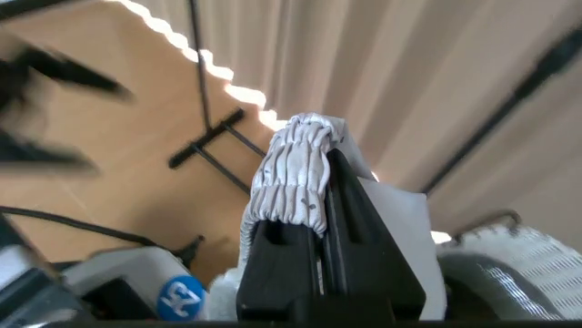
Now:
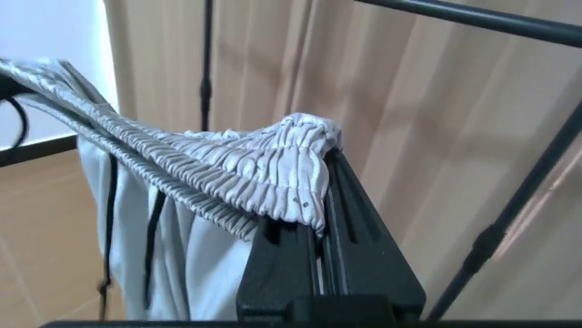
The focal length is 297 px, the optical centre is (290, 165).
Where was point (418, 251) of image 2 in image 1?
[445, 99]
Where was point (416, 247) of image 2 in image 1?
[443, 95]
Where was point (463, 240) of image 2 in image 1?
[504, 82]
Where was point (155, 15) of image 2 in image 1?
out of view
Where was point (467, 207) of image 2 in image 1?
[522, 37]
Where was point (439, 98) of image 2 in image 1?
out of view
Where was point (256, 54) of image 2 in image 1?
out of view
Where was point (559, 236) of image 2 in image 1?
out of view
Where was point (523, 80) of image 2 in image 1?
out of view
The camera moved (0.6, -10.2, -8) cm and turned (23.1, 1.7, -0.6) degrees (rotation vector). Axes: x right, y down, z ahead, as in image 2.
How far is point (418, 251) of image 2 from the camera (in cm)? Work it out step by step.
Match in image 1: (445, 99)
Lens distortion: small
Without the rotation = (445, 99) rotated by (-23.1, -1.7, 0.6) degrees = (433, 222)
Parallax in y = 222 - 251 = -29 px
Pixels from centre = 222 - 165 = 57 px
Depth = (focal length * move down - pixels from centre * move ahead) / parallax = (297 * (-10.2) - 57 * (-8)) / (-29) = (-3029.4 - (-456)) / (-29) = -2573.4 / (-29) = 88.7 cm
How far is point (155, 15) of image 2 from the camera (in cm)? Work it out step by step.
Match in image 1: out of view, so can't triangulate
Depth: about 109.6 cm
